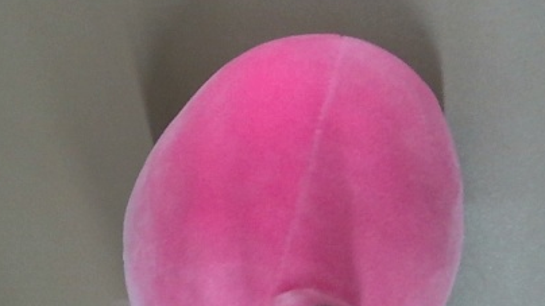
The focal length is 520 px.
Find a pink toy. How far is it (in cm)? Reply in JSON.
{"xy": [293, 221], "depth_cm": 15.8}
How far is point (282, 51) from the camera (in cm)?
18.8
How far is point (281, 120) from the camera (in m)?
0.172
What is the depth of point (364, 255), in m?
0.159
